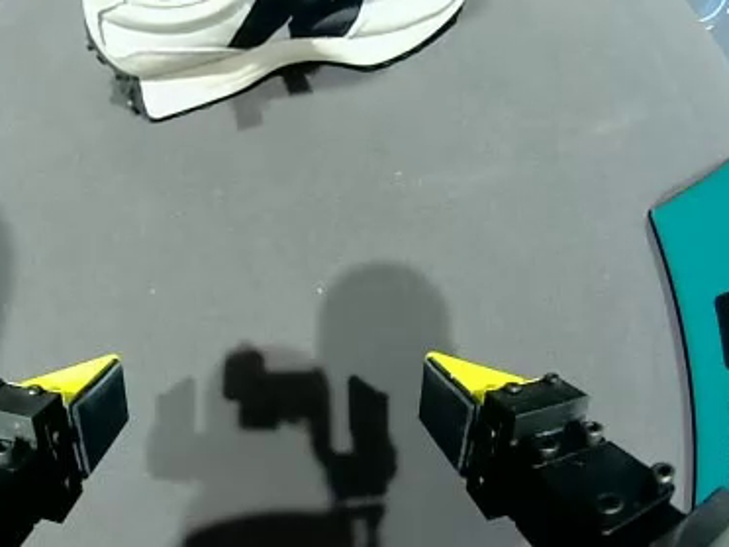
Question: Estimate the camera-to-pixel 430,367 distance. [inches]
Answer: 4.6 in

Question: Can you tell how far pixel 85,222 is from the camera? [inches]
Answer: 8.8 in

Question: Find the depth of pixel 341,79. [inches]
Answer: 10.5 in

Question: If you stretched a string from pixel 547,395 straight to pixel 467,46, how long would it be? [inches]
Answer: 11.4 in

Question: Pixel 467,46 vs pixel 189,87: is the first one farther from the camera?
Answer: yes

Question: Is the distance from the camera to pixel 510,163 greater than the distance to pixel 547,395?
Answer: yes

